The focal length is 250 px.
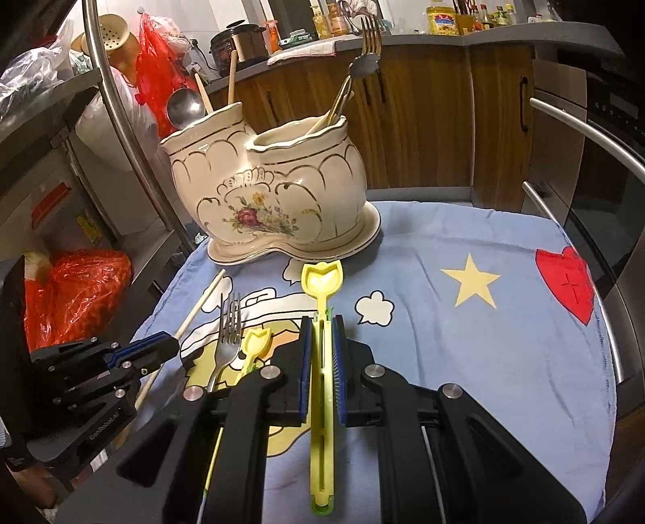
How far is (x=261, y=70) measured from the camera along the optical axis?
0.77m

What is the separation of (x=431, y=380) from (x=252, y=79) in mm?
1158

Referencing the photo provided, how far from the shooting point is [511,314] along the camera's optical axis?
0.458 ft

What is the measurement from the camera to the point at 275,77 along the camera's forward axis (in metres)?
0.80

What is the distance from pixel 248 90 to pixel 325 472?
119.1 cm

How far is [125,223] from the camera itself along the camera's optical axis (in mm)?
635

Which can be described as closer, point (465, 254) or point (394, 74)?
point (465, 254)

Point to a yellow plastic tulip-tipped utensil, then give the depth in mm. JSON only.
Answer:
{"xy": [322, 282], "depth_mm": 146}

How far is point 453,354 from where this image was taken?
0.14 meters

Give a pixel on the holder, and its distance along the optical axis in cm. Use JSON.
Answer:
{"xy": [278, 189], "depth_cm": 16.7}

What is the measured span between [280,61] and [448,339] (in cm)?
105.7

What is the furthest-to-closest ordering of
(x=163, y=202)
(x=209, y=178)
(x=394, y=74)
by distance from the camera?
(x=394, y=74) > (x=163, y=202) > (x=209, y=178)

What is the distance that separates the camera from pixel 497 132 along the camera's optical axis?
1.852 feet

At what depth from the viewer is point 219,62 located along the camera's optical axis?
81.7 cm

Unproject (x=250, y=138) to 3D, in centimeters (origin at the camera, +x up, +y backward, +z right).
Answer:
(10.5, -18.3, -5.8)

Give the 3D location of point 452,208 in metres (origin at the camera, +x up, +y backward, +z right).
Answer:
(0.060, -0.236, 0.143)

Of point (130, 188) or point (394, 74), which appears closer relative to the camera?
point (130, 188)

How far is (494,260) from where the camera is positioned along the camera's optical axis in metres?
0.18

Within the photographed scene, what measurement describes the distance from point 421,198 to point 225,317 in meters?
1.13
